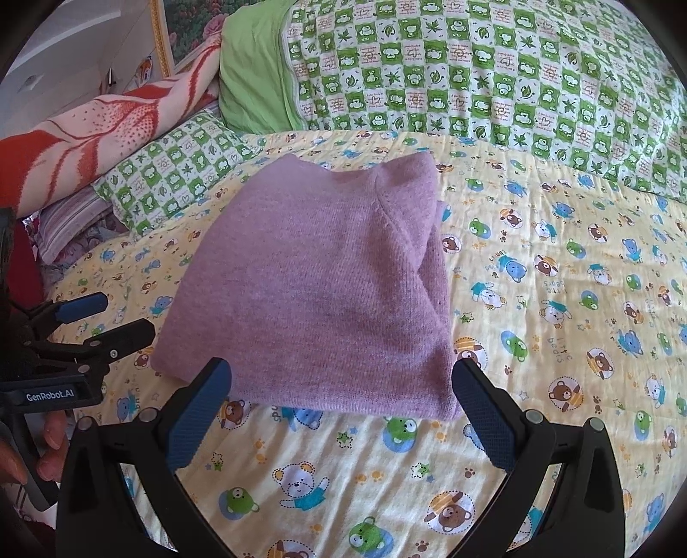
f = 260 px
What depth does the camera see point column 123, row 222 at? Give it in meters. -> It's roughly 0.408 meters from the lens.
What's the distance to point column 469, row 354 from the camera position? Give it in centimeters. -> Somewhere near 17.6 centimeters.
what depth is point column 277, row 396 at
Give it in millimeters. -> The camera is 143 millimeters from point column 277, row 396.
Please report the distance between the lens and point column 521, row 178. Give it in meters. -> It's about 0.296 meters away.
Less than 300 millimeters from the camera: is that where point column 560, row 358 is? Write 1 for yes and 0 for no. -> 1
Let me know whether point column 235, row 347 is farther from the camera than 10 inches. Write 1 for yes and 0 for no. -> 0
